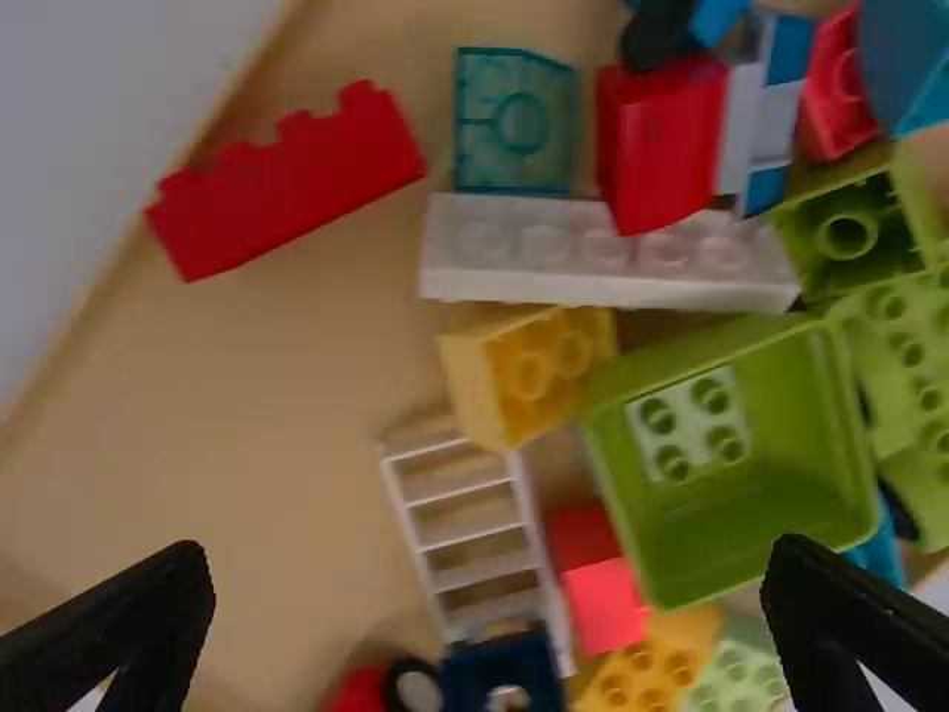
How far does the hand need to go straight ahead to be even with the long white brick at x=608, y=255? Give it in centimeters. Approx. 7.5 cm
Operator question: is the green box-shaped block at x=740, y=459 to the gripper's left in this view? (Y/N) N
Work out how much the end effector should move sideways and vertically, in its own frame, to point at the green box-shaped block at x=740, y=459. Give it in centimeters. Right 7.3 cm; down 2.6 cm
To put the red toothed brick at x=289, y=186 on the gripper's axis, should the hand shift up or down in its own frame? Up
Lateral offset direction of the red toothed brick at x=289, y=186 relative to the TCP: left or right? Left
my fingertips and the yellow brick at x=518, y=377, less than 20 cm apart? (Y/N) Y
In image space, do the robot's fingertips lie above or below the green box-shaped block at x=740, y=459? Below
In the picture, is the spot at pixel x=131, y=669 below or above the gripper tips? Below
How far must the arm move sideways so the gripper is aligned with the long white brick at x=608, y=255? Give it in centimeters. Right 3.0 cm
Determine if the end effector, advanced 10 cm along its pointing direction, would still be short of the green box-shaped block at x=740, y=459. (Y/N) N
